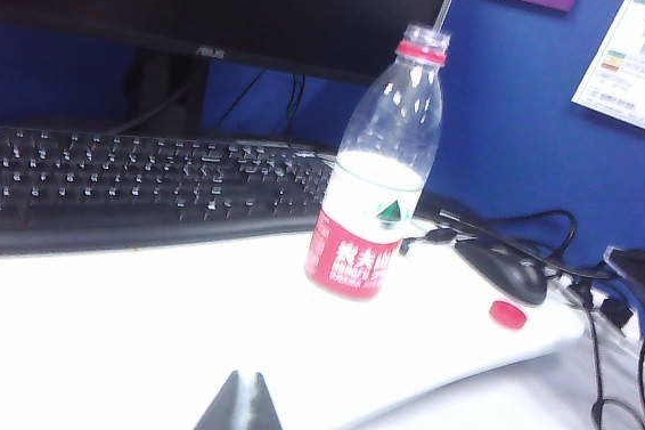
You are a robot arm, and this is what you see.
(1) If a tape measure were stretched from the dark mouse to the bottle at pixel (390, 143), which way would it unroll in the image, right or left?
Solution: left
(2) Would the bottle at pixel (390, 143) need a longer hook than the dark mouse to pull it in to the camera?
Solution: no
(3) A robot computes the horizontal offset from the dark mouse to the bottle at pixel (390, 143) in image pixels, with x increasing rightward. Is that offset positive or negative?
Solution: negative
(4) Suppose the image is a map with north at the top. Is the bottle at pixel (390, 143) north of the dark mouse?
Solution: yes
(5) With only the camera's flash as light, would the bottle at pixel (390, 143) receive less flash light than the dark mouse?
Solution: no
